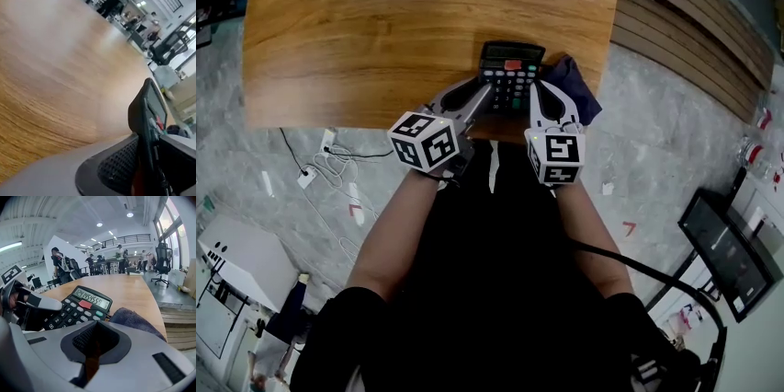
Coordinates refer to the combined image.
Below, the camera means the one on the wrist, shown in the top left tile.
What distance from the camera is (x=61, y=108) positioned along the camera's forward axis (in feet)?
0.428

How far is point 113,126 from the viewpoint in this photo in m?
0.153

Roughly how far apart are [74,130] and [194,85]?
2.717 metres

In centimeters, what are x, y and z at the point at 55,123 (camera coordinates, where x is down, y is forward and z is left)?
(2.5, 11.6, 4.3)

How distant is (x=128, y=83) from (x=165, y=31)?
6021 mm

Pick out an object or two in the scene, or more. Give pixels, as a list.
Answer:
- calculator (150, 115)

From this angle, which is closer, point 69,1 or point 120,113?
point 120,113

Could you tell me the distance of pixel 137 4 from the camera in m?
4.097

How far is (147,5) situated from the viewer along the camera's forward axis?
12.952ft

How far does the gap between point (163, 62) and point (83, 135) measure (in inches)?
91.16

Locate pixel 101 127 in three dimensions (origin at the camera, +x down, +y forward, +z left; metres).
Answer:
(0.037, 0.142, -0.003)

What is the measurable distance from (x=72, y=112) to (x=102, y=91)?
73 mm

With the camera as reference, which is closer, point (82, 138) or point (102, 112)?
point (82, 138)

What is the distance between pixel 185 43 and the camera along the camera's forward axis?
56.52 inches

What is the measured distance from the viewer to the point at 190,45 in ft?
8.824

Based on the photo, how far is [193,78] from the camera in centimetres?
187.3

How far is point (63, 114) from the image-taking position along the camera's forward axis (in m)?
0.127

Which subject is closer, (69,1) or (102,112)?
(102,112)
